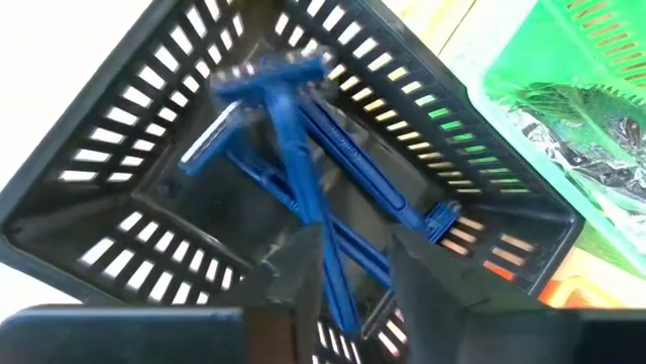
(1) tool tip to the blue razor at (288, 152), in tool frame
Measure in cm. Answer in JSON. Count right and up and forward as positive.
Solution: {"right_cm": -2.3, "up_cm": 2.7, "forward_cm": 1.5}
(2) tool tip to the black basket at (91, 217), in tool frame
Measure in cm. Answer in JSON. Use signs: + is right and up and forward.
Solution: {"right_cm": -8.3, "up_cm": 1.1, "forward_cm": -0.6}
